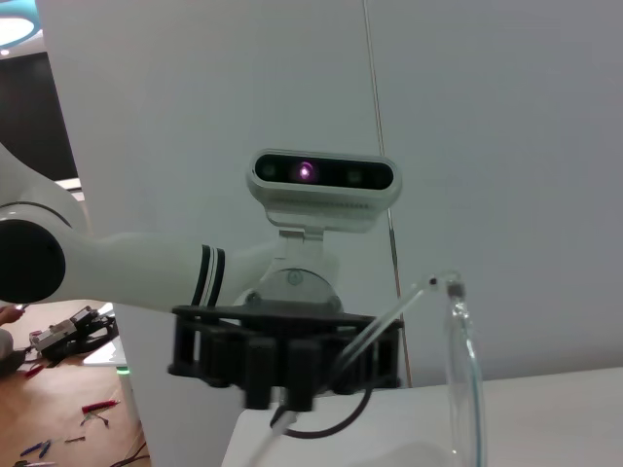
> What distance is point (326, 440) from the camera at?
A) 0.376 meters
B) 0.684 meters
B
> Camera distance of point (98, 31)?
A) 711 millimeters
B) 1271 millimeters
A
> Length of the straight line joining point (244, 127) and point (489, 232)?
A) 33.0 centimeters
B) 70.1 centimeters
A
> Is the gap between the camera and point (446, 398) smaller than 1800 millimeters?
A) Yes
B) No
A
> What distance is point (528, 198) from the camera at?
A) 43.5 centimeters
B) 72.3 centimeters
B
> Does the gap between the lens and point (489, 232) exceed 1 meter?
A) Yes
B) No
B
